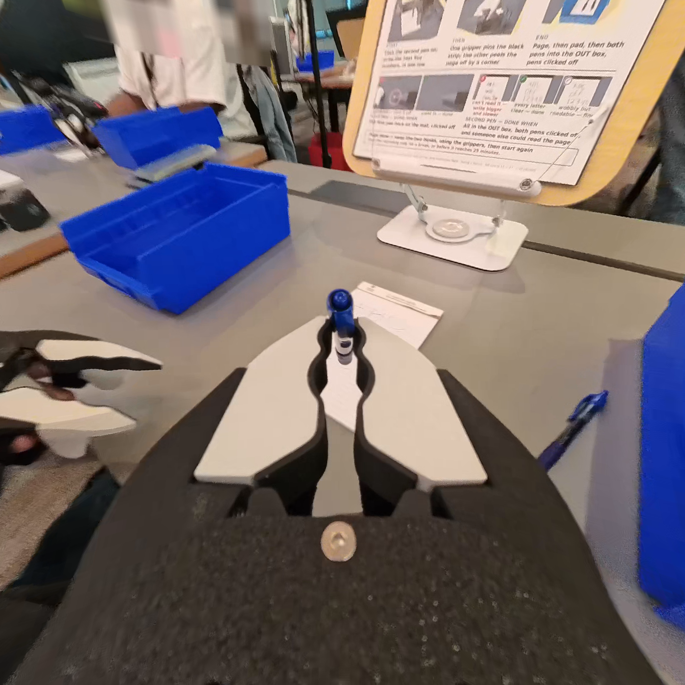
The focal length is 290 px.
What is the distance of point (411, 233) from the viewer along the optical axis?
20.53 inches

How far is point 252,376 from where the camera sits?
9.1 cm

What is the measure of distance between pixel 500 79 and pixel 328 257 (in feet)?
1.00

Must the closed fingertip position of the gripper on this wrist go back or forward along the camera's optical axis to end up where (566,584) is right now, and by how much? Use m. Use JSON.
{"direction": "back", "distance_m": 0.096}

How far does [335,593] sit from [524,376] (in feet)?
1.08

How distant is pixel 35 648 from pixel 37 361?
305 mm

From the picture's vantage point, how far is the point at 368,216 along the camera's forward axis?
1.927 feet

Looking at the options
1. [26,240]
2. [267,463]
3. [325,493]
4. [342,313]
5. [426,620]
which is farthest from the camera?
[26,240]

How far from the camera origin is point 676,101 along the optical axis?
3.391 ft

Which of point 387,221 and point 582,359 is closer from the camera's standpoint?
point 582,359

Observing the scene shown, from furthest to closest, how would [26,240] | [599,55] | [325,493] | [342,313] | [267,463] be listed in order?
[26,240] → [599,55] → [325,493] → [342,313] → [267,463]

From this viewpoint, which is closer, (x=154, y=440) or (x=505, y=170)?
(x=154, y=440)

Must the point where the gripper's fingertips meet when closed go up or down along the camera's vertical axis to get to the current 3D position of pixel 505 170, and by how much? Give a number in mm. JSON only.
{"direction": "up", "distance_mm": 192}

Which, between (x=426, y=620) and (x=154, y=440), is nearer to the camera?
(x=426, y=620)

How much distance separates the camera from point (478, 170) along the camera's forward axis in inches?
13.85

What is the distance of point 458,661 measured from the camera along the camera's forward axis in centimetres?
3.8

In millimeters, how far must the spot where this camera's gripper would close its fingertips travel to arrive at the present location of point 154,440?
265

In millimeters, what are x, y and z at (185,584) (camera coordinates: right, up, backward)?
(-24, -37, -44)

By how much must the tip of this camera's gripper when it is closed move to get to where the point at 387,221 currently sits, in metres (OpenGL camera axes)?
(0.090, 0.230, -0.424)

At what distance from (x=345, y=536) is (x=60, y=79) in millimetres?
4312

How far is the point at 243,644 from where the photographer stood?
39mm

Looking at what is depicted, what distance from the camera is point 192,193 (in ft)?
1.83

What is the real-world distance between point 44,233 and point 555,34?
87.3cm

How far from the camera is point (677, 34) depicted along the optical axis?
0.26m

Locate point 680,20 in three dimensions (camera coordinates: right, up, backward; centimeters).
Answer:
(30.0, 28.5, -25.5)

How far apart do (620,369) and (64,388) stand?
55.9cm

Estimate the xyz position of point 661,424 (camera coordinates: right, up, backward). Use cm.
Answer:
(25.6, -6.6, -23.1)
